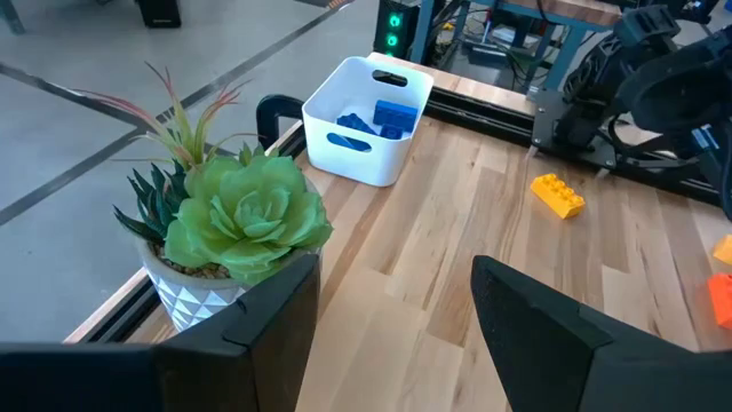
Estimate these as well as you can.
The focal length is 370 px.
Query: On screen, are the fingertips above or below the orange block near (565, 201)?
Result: Below.
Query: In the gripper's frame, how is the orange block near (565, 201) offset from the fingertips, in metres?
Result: Right 0.246 metres, down 0.100 metres, forward 0.360 metres.
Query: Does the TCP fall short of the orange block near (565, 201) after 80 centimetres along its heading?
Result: No.
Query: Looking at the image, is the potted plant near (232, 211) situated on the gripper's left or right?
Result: Left.
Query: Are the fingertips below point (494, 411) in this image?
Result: No.
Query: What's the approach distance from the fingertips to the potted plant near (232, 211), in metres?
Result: 0.117 metres.
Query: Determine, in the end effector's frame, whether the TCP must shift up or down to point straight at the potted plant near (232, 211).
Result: Down.
